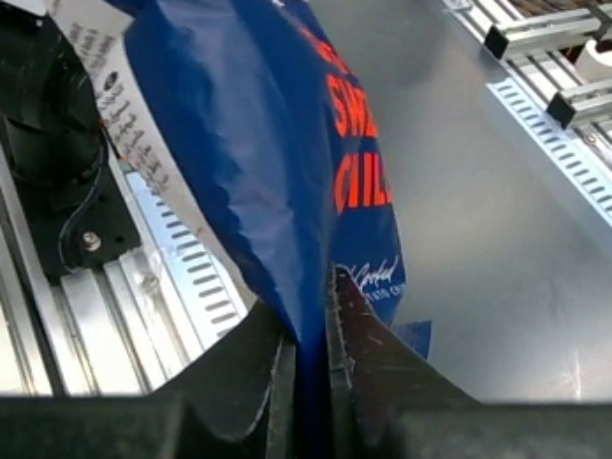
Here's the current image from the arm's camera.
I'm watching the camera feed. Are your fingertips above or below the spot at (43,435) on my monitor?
Above.
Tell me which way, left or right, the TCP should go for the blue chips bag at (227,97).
Left.
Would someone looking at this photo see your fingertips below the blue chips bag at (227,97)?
Yes.
